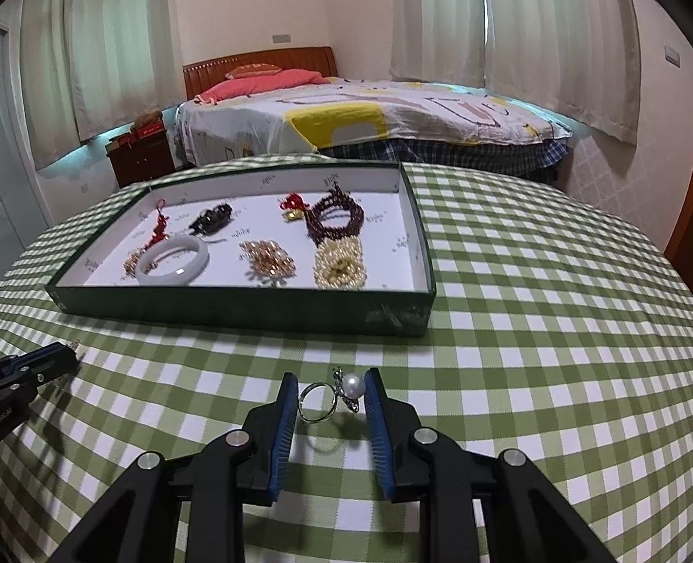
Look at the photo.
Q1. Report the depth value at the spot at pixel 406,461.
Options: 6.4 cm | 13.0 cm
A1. 6.4 cm

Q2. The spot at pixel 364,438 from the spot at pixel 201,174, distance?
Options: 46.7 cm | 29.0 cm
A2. 46.7 cm

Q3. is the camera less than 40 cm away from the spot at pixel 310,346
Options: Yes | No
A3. Yes

